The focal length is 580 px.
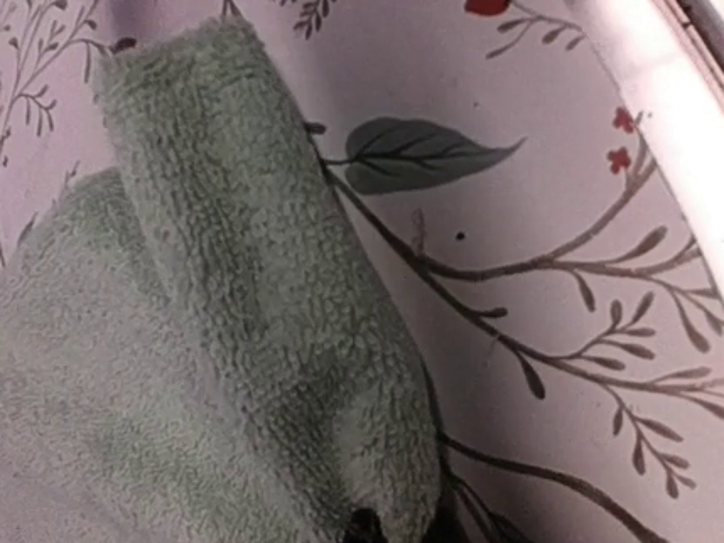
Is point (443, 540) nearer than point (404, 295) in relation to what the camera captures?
Yes

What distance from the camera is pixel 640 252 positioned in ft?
0.276

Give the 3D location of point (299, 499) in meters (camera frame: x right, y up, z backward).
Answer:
(-0.011, -0.038, -0.090)

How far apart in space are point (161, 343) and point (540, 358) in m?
0.073

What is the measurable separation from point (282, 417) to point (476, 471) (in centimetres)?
3.6

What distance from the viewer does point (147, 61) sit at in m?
0.089

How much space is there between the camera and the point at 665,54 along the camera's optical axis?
9.5 cm

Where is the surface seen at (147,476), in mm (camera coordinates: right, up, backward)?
(-47, -45, -115)

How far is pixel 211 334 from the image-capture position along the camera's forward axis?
0.087m

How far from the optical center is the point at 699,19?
0.324 ft

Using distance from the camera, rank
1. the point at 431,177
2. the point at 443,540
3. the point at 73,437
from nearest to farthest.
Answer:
the point at 443,540, the point at 431,177, the point at 73,437

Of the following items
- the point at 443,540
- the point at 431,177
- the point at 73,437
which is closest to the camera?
the point at 443,540

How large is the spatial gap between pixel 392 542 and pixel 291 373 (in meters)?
0.031

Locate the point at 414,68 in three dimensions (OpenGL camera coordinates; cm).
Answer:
(1.0, 3.8, -10.3)

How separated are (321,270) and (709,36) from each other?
94 millimetres

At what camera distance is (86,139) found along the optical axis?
0.152 m

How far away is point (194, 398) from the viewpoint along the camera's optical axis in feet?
0.359

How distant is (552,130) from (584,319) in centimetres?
3.2

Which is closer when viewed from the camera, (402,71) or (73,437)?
(402,71)

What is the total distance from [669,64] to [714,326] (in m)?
0.052

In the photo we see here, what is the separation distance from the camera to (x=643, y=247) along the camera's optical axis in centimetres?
8.4

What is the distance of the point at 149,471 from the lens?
11.5 centimetres
